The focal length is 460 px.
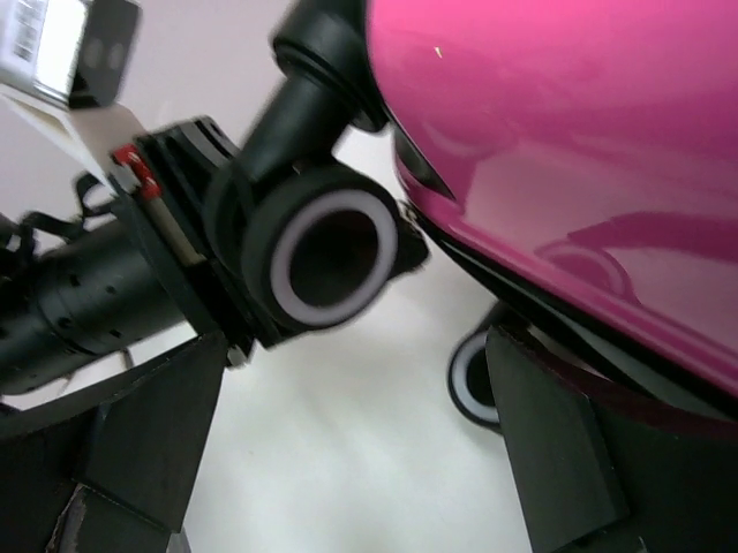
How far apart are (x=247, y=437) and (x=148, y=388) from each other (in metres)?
0.317

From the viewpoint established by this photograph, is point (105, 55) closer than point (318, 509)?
Yes

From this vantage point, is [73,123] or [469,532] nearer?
[73,123]

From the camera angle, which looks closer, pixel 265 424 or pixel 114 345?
pixel 114 345

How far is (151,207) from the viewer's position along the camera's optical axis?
0.167 metres

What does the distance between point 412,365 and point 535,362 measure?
0.712 ft

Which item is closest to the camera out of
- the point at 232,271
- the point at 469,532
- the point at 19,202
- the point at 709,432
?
the point at 709,432

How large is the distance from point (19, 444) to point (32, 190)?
602 mm

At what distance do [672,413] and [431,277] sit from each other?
27.2 centimetres

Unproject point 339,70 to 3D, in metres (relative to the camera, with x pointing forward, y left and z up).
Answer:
(0.132, 0.009, 0.061)

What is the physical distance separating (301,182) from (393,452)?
216 mm

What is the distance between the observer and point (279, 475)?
0.348 m

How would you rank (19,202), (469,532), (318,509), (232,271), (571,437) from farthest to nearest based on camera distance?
(19,202) → (318,509) → (469,532) → (232,271) → (571,437)

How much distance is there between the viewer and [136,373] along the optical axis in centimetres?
10.5

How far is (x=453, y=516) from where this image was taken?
256 mm

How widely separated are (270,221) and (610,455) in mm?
109

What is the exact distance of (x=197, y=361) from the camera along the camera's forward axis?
0.127 m

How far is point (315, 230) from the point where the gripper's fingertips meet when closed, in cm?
3.8

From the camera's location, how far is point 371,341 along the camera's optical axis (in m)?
0.356

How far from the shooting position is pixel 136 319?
194 millimetres

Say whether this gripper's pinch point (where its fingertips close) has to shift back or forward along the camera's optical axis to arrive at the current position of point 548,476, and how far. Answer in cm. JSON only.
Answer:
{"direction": "back", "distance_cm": 4.9}

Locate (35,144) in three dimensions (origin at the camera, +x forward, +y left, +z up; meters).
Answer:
(0.517, 0.386, 0.155)

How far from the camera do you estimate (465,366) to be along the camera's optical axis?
0.271 meters

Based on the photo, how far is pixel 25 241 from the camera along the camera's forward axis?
7.05 inches

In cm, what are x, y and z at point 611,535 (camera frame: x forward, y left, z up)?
(7.4, -4.0, -4.2)

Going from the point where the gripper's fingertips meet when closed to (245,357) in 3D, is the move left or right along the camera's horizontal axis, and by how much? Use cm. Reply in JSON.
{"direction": "left", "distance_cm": 4.7}

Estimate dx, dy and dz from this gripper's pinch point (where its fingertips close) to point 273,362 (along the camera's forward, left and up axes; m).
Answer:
(0.266, 0.083, -0.056)
